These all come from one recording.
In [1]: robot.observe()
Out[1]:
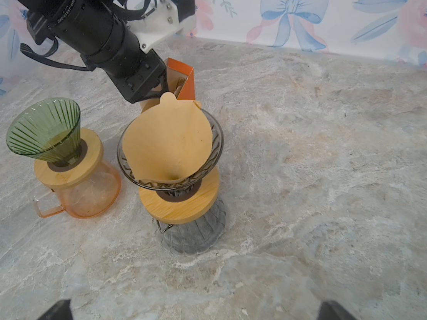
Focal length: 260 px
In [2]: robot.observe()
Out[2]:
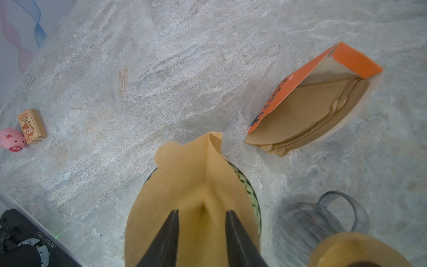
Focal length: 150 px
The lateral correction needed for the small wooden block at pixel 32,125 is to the left.
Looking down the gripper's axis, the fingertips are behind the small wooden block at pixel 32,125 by 211 mm.
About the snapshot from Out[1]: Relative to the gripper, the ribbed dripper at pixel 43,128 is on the left.
